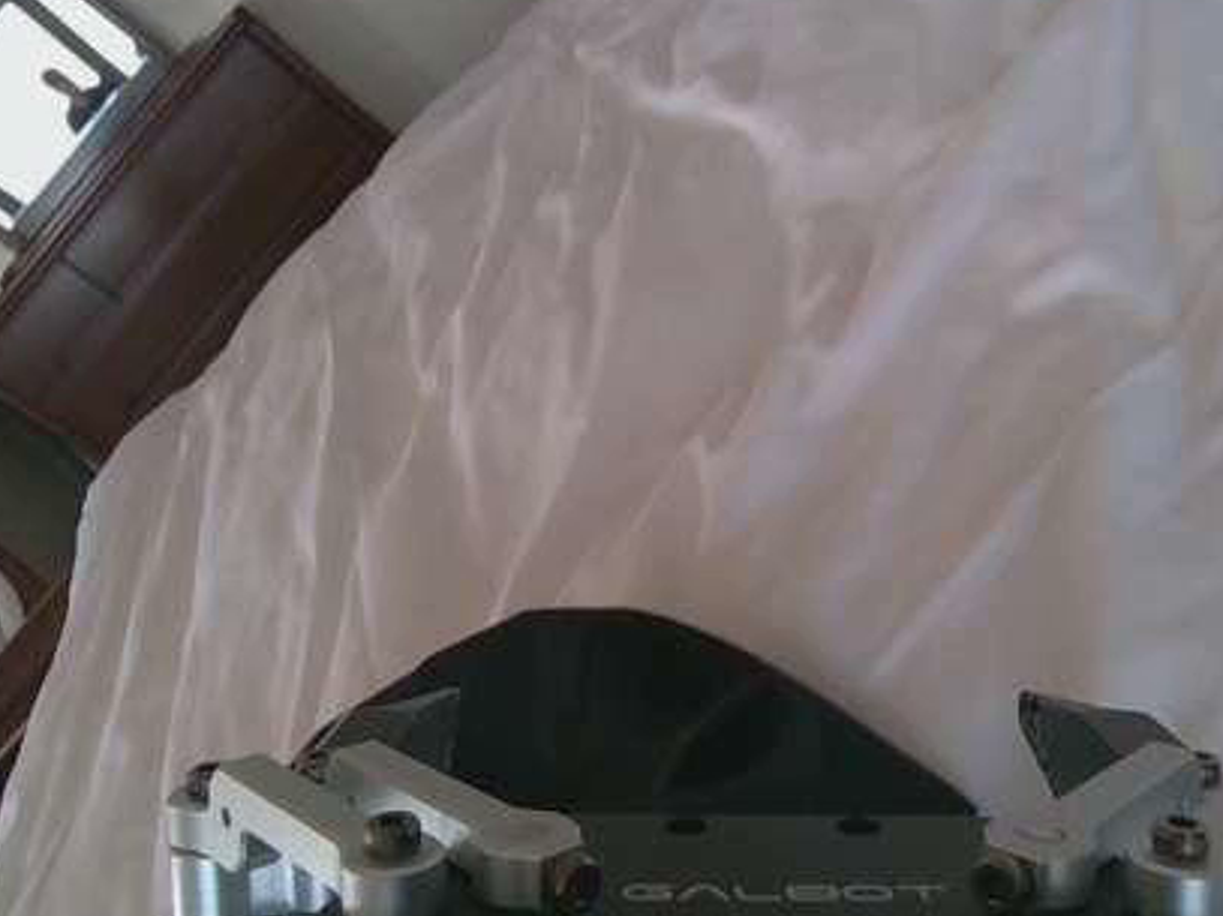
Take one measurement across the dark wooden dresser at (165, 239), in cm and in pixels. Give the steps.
Actual span ≈ 111.0 cm
Endpoints: (22, 410), (310, 68)
Span in the image = √((310 − 22)² + (410 − 68)²) = 447 px
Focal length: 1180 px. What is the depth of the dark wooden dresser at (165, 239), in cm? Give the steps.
Depth = focal length × actual span / span in the image = 1180 × 111.0 / 447 = 293.0 cm
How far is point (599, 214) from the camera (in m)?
0.821
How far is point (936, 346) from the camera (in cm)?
46.7
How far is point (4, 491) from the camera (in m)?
2.896
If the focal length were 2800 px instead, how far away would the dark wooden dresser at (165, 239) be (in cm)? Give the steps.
Depth = focal length × actual span / span in the image = 2800 × 111.0 / 447 = 695.3 cm
